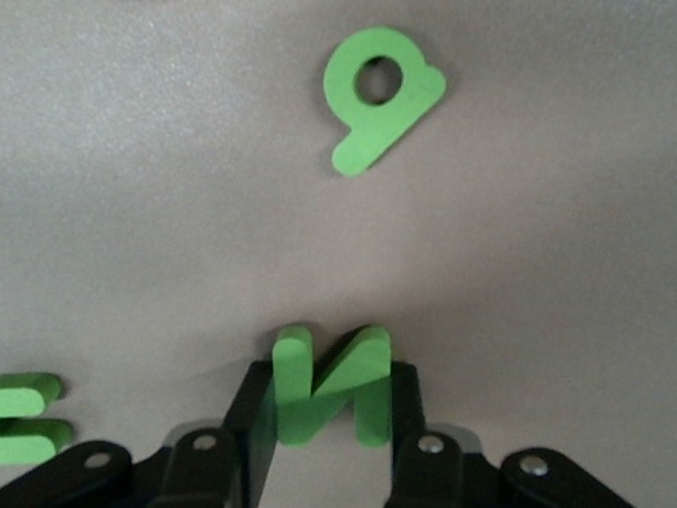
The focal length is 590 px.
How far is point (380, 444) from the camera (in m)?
0.15
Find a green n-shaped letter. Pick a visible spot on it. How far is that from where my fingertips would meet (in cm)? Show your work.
Where the fingertips would meet: at (332, 414), depth ≈ 16.4 cm
Green n-shaped letter: at (359, 374), depth ≈ 14.9 cm
Ahead = object depth − fingertip depth = 14.9 − 16.4 = -1.5 cm
Right of the fingertips ≈ 0.8 cm
Down from the fingertips ≈ -1.6 cm
Distance = √(ahead² + right² + down²) = √((-1.5)² + 0.8² + (-1.6)²) = 2.3 cm
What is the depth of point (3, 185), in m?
0.15
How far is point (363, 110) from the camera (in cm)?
13.5
